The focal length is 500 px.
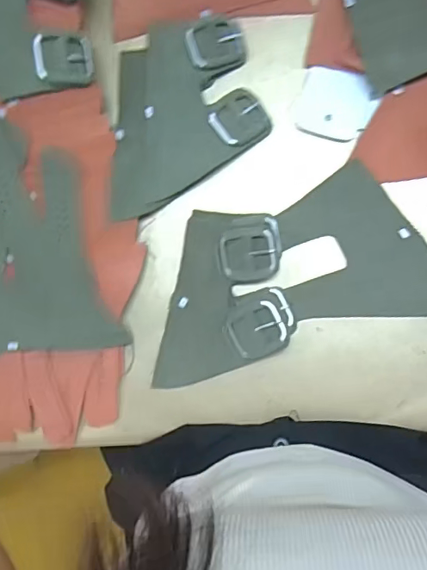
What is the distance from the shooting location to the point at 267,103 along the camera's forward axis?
0.434 meters

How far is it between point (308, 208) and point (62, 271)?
0.219 m

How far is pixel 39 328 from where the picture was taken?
42.5 cm

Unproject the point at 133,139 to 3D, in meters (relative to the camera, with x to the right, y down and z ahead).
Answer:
(-0.071, -0.128, 0.434)

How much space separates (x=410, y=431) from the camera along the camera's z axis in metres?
0.429

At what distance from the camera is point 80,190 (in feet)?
1.363

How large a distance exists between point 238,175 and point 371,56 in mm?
143

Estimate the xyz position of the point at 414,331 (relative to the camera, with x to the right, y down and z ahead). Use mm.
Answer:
(172, 40, 426)

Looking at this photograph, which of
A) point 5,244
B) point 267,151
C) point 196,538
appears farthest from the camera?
point 267,151

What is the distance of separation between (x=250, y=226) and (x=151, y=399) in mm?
180

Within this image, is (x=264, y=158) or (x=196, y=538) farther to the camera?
(x=264, y=158)

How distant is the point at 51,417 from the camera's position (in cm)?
44.9

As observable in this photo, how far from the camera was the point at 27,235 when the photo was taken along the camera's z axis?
0.406 meters

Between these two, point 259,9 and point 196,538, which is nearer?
point 196,538

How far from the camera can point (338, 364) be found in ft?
1.423

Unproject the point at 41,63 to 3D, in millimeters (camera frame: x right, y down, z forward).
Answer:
(-139, -179, 400)

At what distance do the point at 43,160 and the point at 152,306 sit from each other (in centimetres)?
15.4

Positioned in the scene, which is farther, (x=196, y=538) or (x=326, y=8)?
(x=326, y=8)

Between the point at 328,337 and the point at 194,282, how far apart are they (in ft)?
0.417

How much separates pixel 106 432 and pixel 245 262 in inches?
7.96

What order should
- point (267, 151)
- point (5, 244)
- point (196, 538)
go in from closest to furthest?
1. point (196, 538)
2. point (5, 244)
3. point (267, 151)

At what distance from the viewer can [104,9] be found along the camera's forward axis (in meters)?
0.449

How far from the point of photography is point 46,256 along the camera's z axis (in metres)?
0.413
